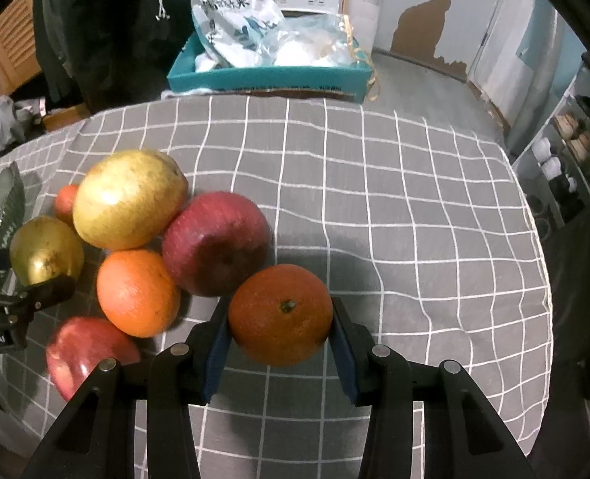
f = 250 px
Query: What's the distance from my viewpoint to point 280,139?
Result: Around 22 centimeters.
Query: What's the distance from my viewpoint to point 473,289?
Result: Around 17 centimeters.
Query: What's the distance from my viewpoint to point 261,200?
Result: Around 20 centimeters.
Query: What's the distance from my viewpoint to point 466,158?
Result: Around 23 centimeters.
